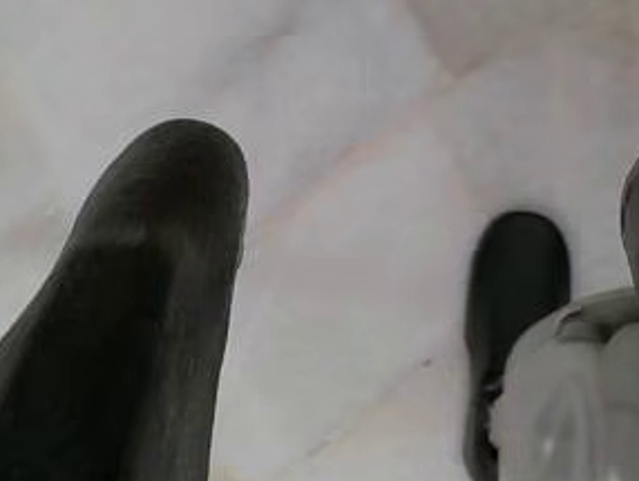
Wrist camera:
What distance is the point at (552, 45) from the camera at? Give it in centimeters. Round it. ~62 cm.
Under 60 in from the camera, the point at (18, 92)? Yes.
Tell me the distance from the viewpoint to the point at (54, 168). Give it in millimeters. ~664 mm.
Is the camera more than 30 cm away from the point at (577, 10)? Yes.
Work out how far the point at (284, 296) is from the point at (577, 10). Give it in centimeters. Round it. ~29 cm.
